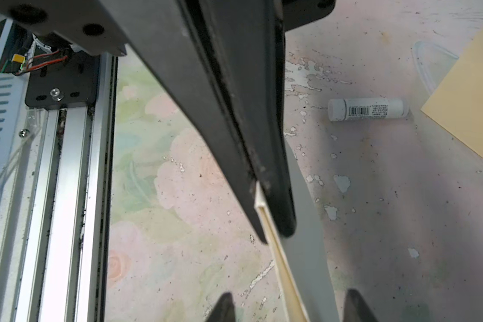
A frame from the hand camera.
Which side edge, left or right, would the yellow envelope leave the frame through if it took the shortest horizontal path out?
Options: right | left
right
Would you disagree or agree that, from the camera's view, the yellow envelope is not on the gripper's right?
Options: disagree | agree
disagree
